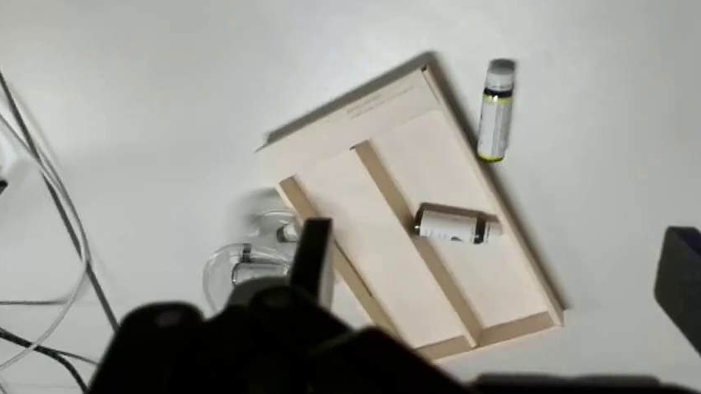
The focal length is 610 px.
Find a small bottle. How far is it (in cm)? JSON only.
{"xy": [494, 119], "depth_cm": 51.9}
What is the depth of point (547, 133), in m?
0.524
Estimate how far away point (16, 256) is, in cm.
72.7
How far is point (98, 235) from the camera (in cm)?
68.5
